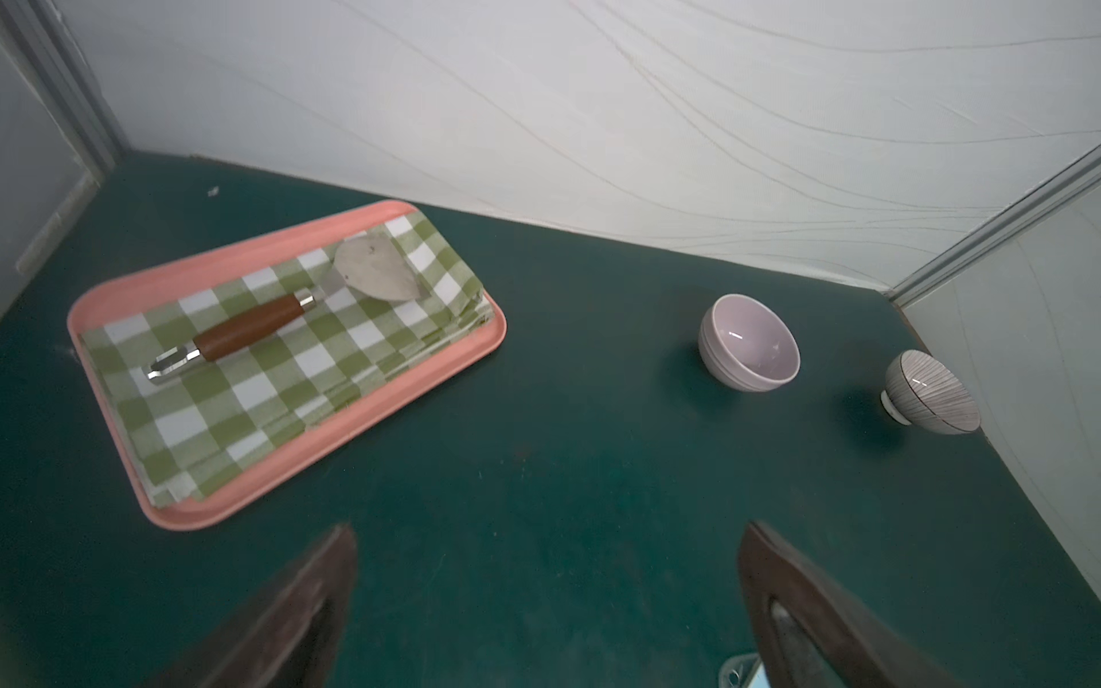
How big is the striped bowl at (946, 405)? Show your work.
Real size: about 12.2 cm
Edge pixels: (885, 381), (976, 405)
Size in pixels = sqrt((976 - 885)^2 + (405 - 381)^2) = 94 px
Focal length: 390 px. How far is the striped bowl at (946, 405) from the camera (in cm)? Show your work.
Distance from the camera = focal length * real size / size in pixels = 390 * 12.2 / 94 = 50.6 cm
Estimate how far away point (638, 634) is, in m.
0.30
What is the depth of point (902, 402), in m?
0.49
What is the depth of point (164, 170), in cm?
40.9
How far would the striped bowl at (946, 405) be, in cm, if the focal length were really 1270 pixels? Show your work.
Distance from the camera = focal length * real size / size in pixels = 1270 * 12.2 / 94 = 164.8 cm
